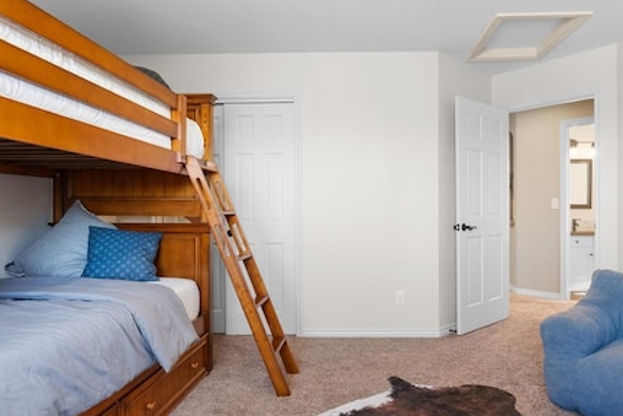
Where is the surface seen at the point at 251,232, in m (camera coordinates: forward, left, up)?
(3.90, 0.50, -0.21)

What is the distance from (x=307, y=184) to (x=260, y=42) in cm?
118

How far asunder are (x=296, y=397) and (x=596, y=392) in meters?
1.55

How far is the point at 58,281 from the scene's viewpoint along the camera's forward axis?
2.54 meters

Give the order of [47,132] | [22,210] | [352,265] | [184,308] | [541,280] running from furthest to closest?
[541,280], [352,265], [22,210], [184,308], [47,132]

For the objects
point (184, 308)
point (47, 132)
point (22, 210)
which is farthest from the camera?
point (22, 210)

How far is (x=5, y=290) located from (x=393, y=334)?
2.62 metres

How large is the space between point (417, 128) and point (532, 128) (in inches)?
91.5

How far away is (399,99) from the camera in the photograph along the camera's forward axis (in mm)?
3691

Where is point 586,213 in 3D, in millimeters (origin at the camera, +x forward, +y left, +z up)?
(5328, -3502, -72)

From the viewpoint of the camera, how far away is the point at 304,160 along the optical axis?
379cm

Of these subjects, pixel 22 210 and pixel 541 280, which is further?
pixel 541 280

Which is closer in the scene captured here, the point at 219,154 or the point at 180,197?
the point at 180,197

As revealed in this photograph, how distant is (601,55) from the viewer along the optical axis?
3.37 metres

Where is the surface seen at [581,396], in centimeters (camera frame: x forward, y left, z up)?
(205, -133, -93)

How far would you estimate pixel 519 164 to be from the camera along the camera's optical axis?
527 cm

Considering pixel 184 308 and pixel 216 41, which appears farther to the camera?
pixel 216 41

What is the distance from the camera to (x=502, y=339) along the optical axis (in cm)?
344

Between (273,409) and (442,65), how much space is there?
2914 mm

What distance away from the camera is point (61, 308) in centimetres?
200

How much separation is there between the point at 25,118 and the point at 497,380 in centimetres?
267

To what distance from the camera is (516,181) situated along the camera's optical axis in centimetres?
530

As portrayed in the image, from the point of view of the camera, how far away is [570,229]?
188 inches
